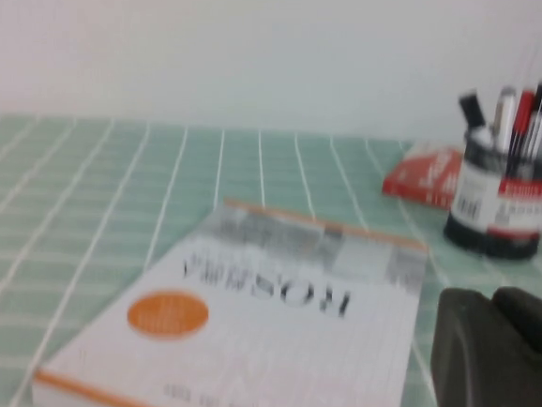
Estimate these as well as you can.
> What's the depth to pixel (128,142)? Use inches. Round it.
28
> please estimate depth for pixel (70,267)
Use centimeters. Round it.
45
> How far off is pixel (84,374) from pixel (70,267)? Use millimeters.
150
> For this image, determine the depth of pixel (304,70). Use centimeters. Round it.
76
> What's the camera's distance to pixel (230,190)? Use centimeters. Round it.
61
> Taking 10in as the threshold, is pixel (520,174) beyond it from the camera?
Yes.
